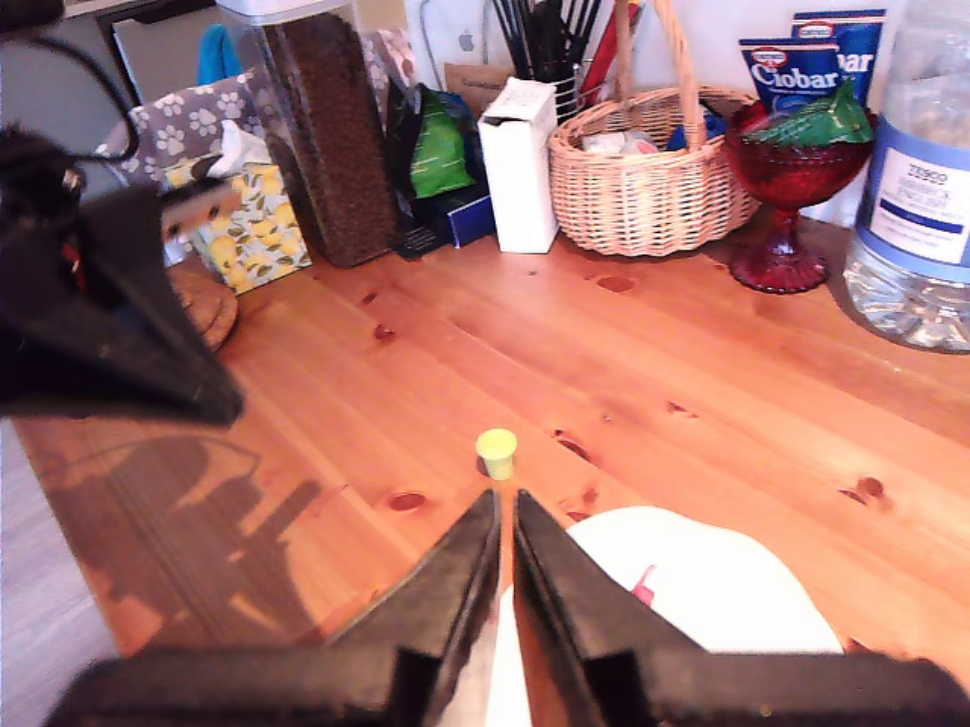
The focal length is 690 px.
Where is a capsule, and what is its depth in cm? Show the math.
Location: (496, 450)
Opposite edges: (497, 429), (497, 480)
Apparent span = 480 - 429 = 51 px
Real span ≈ 3.8 cm
Distance = focal length · real span / apparent span = 690 · 3.8 / 51 = 51.4 cm
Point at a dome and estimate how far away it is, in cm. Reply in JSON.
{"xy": [713, 583], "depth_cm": 40.8}
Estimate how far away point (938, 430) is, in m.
0.500
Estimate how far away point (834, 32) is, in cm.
54.3
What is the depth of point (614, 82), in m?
0.797
